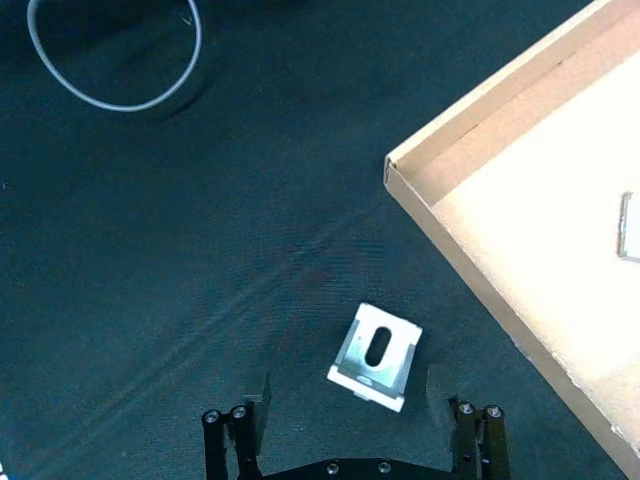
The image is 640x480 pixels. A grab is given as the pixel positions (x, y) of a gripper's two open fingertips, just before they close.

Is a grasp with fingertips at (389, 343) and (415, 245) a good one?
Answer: No

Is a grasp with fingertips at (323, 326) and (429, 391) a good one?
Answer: Yes

